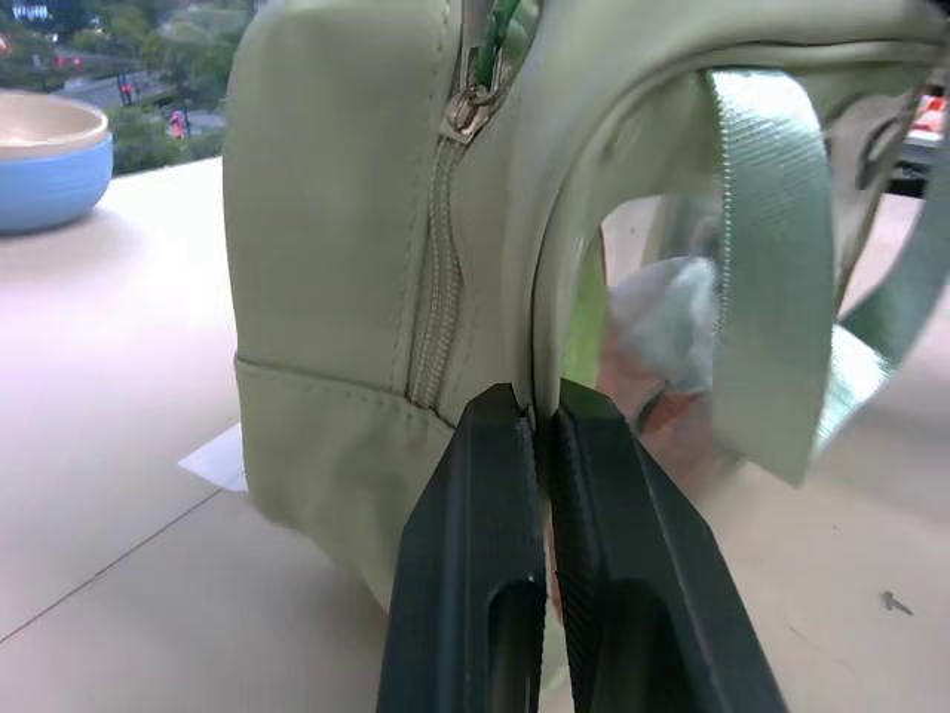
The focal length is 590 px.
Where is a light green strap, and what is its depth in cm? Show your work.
Position in the image: (783, 251)
Opposite edges: (721, 276), (833, 275)
Apparent size = sqrt((833 - 721)^2 + (276 - 275)^2) = 112 px
True size: about 1.6 cm
Distance = focal length * true size / apparent size = 590 * 1.6 / 112 = 8.4 cm
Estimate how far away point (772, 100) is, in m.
0.09
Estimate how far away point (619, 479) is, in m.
0.07
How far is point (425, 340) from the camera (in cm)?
12.2
